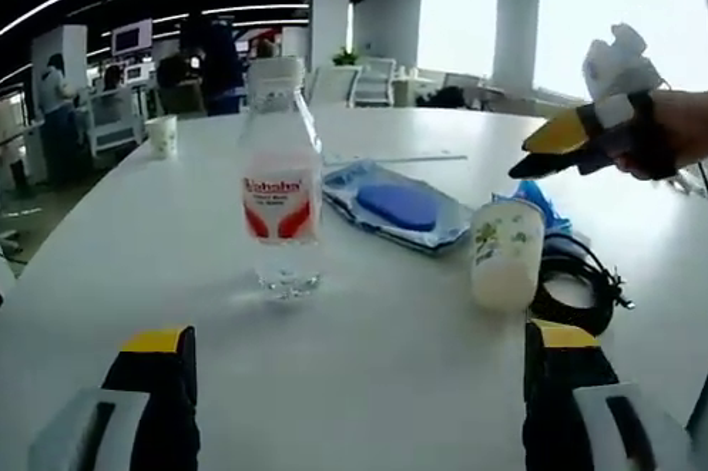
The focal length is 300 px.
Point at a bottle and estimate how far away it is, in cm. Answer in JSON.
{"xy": [279, 143], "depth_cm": 17.1}
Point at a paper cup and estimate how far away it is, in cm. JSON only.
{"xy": [507, 228], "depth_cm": 21.5}
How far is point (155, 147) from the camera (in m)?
0.54
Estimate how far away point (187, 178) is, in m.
0.45
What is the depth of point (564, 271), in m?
0.25
